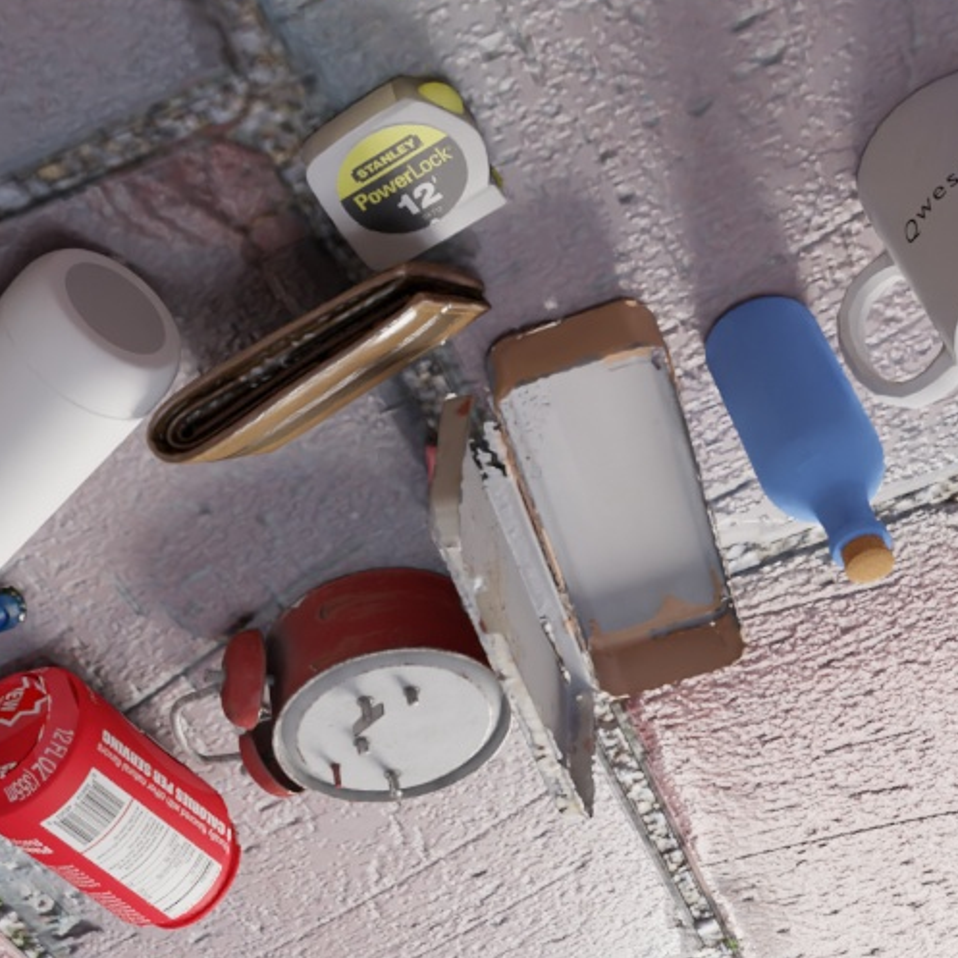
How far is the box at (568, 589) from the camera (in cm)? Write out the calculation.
Edges: (470, 395), (582, 815)
Real size ≈ 18.3 cm
Apparent size = √((582 − 470)² + (815 − 395)²) = 435 px
Focal length ≈ 1770 px
Depth = focal length × real size / apparent size = 1770 × 18.3 / 435 = 74.5 cm
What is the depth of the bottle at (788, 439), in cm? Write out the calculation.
Edges: (739, 301), (878, 579)
Real size ≈ 12.0 cm
Apparent size = √((878 − 739)² + (579 − 301)²) = 311 px
Depth = focal length × real size / apparent size = 1770 × 12.0 / 311 = 68.3 cm
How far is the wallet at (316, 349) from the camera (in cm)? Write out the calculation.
Edges: (159, 458), (473, 275)
Real size ≈ 13.7 cm
Apparent size = √((473 − 159)² + (458 − 275)²) = 363 px
Depth = focal length × real size / apparent size = 1770 × 13.7 / 363 = 66.8 cm
